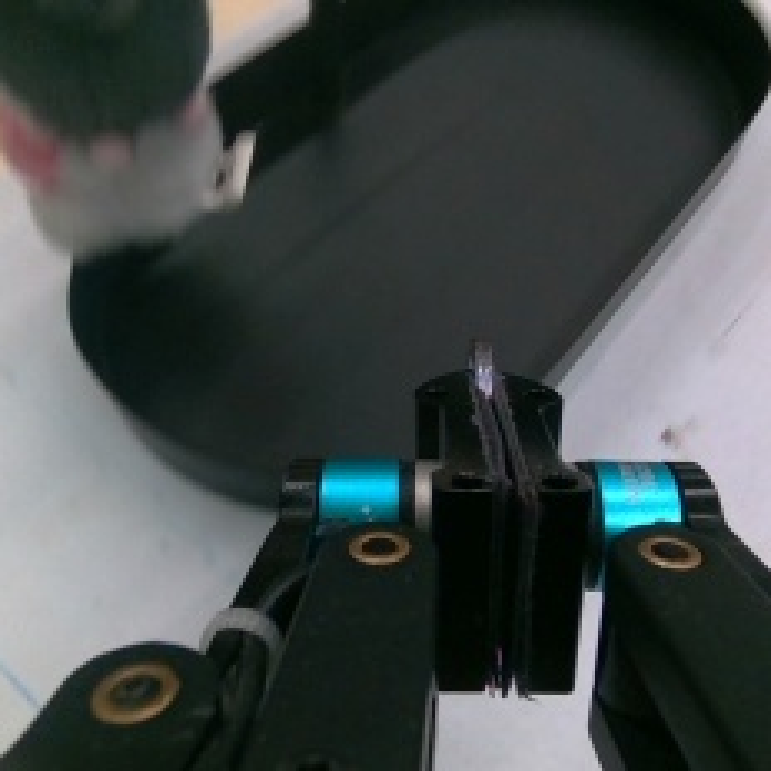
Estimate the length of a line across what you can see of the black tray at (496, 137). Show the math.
Actual size ≈ 15.3 cm
Edges: (254, 61), (583, 341)
Apparent size = √((583 - 254)² + (341 - 61)²) = 432 px
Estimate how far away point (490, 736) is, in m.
0.18
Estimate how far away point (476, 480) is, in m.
0.09
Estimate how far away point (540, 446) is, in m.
0.09
